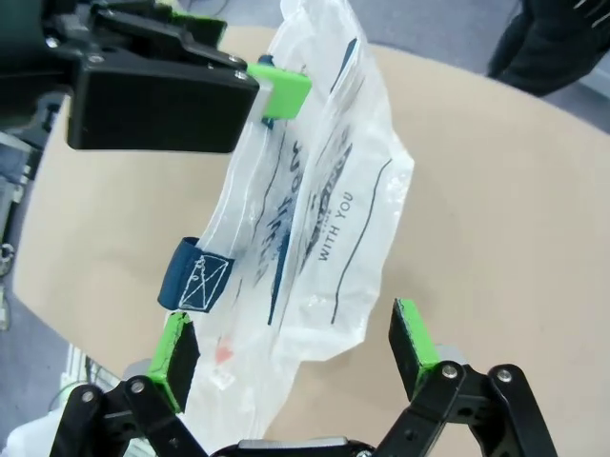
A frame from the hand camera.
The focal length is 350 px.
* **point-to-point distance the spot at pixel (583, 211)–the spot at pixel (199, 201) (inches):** 21.8
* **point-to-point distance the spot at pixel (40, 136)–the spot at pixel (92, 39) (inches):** 77.8
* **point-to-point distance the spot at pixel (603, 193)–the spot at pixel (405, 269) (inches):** 13.0
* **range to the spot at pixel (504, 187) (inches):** 15.7
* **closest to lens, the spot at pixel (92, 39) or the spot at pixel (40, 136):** spot at pixel (92, 39)
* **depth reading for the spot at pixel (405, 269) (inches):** 16.3
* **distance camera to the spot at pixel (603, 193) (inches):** 14.3
